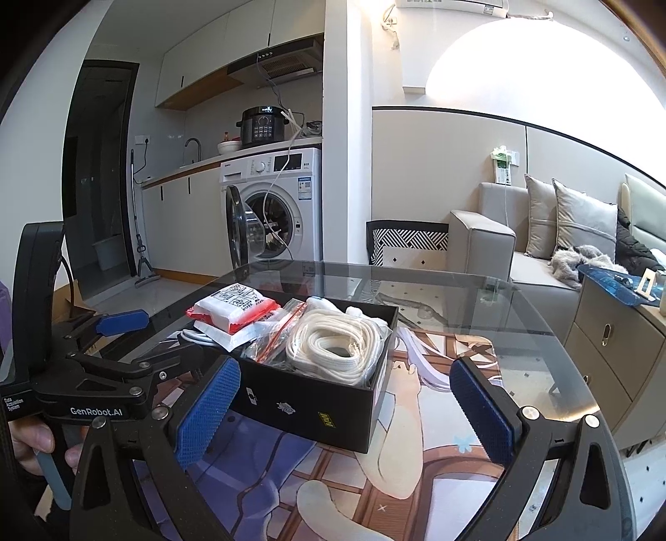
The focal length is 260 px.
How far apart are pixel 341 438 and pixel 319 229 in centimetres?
114.3

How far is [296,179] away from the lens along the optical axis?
1.121m

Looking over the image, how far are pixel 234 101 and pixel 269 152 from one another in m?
1.164

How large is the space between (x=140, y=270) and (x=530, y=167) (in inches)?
122.98

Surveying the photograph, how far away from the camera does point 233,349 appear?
0.595ft

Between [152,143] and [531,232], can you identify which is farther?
[152,143]

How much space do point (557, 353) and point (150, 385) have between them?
43.8 centimetres

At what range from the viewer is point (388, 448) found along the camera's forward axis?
17.3cm

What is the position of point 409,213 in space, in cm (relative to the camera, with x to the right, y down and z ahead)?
(41.5, -48.6, 157.4)

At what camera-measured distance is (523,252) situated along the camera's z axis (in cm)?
116.8

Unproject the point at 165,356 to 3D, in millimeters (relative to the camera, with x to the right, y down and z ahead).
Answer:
(-111, 42, 124)

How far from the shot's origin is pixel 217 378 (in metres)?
0.085

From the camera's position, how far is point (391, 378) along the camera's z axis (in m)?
0.252

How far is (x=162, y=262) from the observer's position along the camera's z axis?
5.963 feet

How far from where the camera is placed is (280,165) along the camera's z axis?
1.115 meters

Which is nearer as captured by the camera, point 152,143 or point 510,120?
point 510,120

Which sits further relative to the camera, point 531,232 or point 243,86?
point 243,86

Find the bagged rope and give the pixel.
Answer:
[333, 346]
